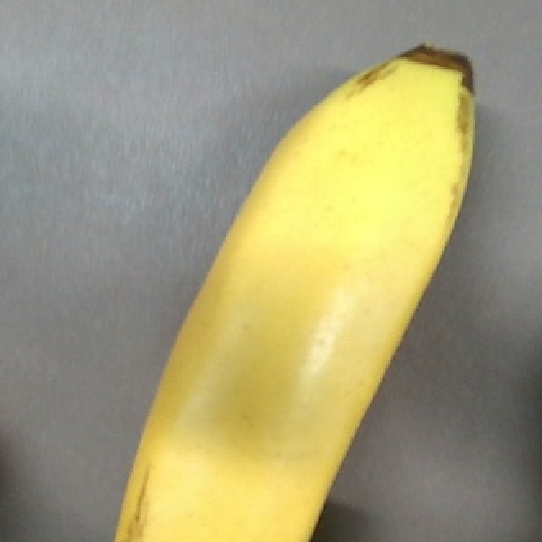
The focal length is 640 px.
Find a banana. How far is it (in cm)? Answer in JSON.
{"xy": [328, 257], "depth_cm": 10.3}
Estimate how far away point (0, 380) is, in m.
0.166
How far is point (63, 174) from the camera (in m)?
0.154
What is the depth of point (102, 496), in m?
0.168
